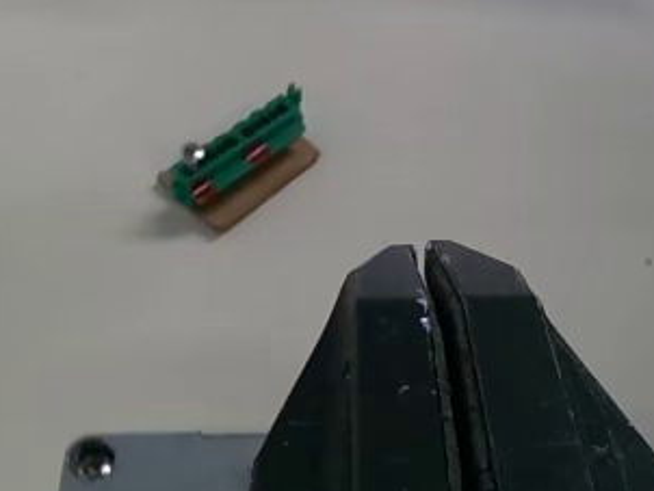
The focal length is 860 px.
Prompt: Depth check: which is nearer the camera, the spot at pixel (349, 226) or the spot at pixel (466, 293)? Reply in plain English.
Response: The spot at pixel (349, 226) and the spot at pixel (466, 293) differ in depth, and the closer of them is the spot at pixel (466, 293).

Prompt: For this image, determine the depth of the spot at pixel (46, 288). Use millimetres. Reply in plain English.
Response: The estimated depth of the spot at pixel (46, 288) from the camera is 234 mm.

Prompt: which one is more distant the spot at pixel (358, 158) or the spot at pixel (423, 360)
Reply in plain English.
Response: Given the spot at pixel (358, 158) and the spot at pixel (423, 360), the farther one from the lens is the spot at pixel (358, 158).

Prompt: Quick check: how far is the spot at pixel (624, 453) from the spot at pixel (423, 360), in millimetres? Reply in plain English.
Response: The straight-line distance between the spot at pixel (624, 453) and the spot at pixel (423, 360) is 17 mm.

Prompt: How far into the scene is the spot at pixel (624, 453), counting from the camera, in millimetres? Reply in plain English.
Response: The estimated depth of the spot at pixel (624, 453) from the camera is 66 mm.

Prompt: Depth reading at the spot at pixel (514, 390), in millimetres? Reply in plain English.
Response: Relative to the camera, the spot at pixel (514, 390) sits at a depth of 68 mm.

